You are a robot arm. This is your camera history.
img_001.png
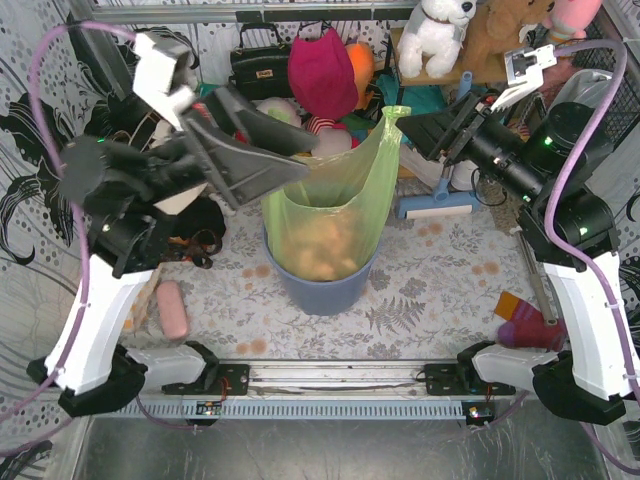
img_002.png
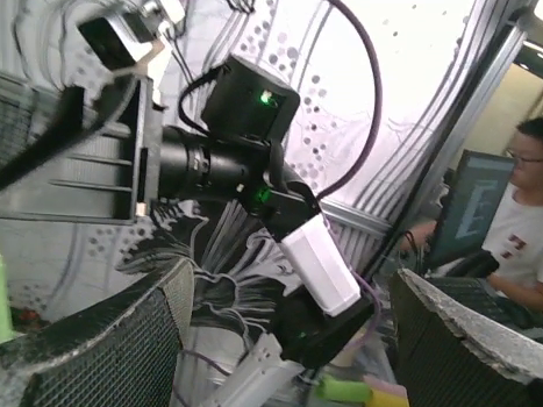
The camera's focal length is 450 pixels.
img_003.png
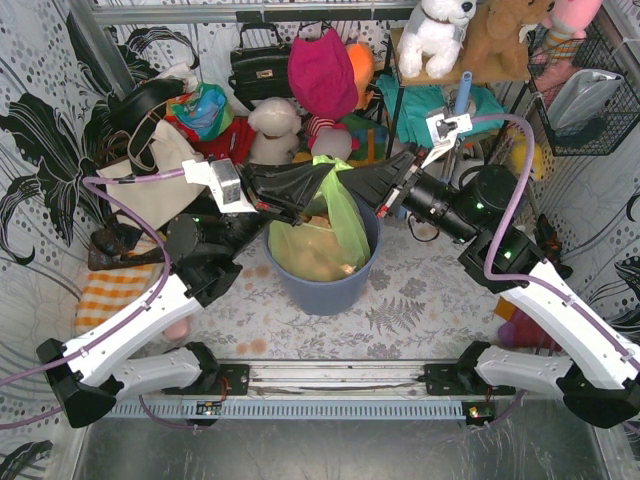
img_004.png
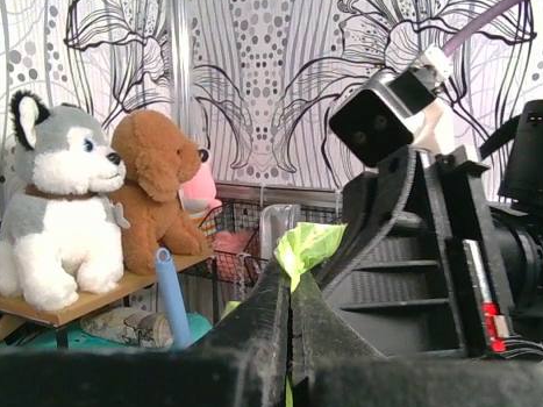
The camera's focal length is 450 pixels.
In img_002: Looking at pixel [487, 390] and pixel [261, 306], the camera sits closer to pixel [487, 390].
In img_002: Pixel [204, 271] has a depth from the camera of 36.4 inches.
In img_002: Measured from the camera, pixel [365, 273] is 36.5 inches away.
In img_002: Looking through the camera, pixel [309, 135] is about 31.8 inches away.
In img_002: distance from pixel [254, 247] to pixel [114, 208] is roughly 24.4 inches
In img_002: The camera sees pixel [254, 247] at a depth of 35.5 inches.
